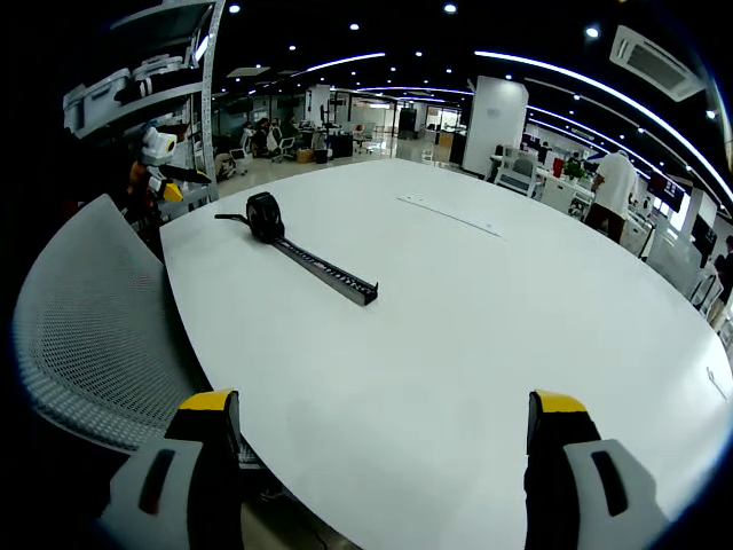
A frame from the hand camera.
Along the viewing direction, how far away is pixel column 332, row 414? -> 0.2 m.
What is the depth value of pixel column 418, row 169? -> 1.1 m.
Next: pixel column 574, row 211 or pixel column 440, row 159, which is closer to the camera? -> Pixel column 574, row 211.
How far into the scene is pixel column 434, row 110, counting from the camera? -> 5.3 m.
